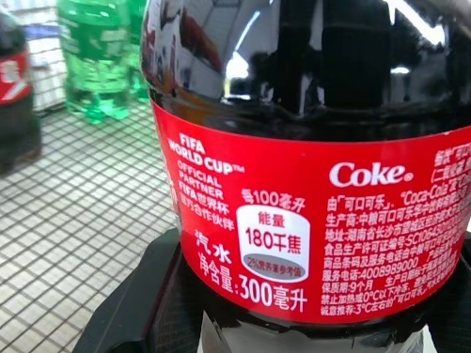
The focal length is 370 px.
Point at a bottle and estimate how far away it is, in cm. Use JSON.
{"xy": [92, 7], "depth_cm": 30.4}
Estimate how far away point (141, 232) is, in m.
0.280
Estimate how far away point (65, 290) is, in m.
0.233
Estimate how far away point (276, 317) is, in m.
0.061
